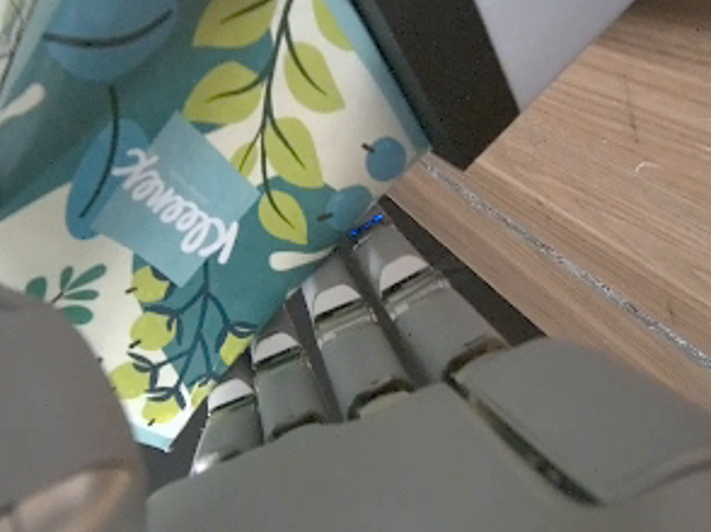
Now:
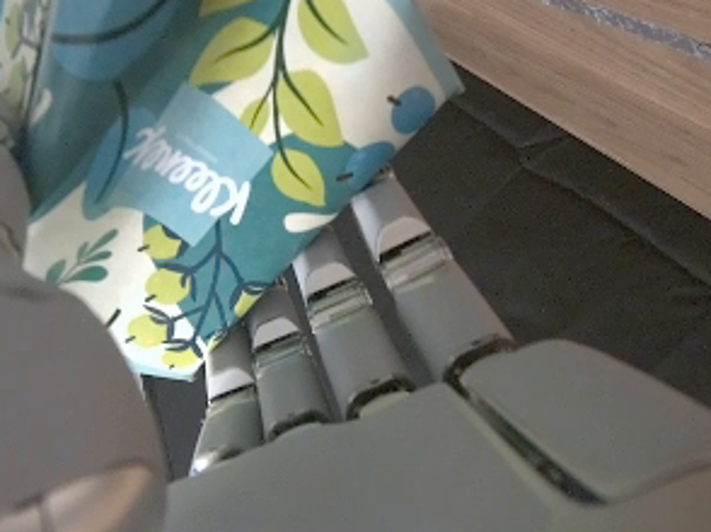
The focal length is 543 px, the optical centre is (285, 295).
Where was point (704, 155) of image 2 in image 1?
[562, 316]
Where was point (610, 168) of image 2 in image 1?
[498, 302]
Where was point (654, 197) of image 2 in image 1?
[532, 333]
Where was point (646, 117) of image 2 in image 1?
[518, 276]
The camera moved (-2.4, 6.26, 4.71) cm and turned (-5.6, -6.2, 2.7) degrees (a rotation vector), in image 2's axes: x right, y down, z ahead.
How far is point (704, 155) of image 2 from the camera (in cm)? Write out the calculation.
Same point in image 1: (562, 316)
Lens distortion: small, but non-square pixels can throw off triangulation
Depth by eye ≈ 46.3 cm
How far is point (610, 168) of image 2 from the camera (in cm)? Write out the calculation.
Same point in image 1: (498, 302)
Lens distortion: small, but non-square pixels can throw off triangulation
Depth by eye ≈ 63.8 cm
